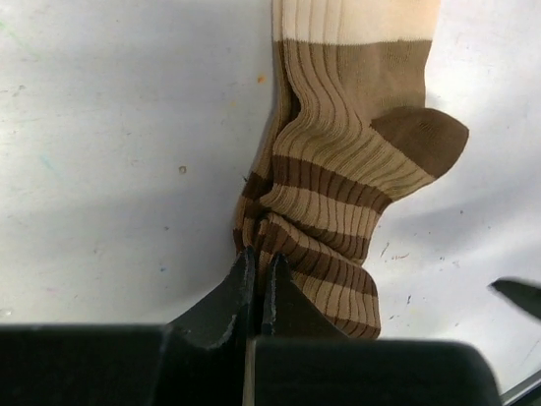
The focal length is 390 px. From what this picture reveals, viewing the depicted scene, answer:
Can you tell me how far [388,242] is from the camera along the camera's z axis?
207 mm

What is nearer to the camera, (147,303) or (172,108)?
(172,108)

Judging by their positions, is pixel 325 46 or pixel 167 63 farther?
pixel 325 46

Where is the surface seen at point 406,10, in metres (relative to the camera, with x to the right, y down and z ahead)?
(0.056, -0.079, 0.156)

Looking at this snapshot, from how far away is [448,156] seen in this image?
17.5 centimetres

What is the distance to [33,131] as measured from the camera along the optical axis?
0.112 metres

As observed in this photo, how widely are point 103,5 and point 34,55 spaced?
0.023 m

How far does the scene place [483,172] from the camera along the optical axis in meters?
0.227

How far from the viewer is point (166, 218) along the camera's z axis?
14.1 cm

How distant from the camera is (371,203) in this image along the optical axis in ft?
0.568

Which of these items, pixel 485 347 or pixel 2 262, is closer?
pixel 2 262

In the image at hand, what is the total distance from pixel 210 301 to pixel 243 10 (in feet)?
0.310

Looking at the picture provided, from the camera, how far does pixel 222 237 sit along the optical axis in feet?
0.510

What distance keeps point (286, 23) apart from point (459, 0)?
91 mm

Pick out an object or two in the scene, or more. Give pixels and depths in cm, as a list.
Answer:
- brown striped sock [332,173]: 15.7 cm

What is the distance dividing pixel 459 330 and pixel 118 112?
0.283 meters

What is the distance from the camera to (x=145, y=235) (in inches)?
5.49

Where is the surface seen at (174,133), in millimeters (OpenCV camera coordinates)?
(-32, -24, 132)
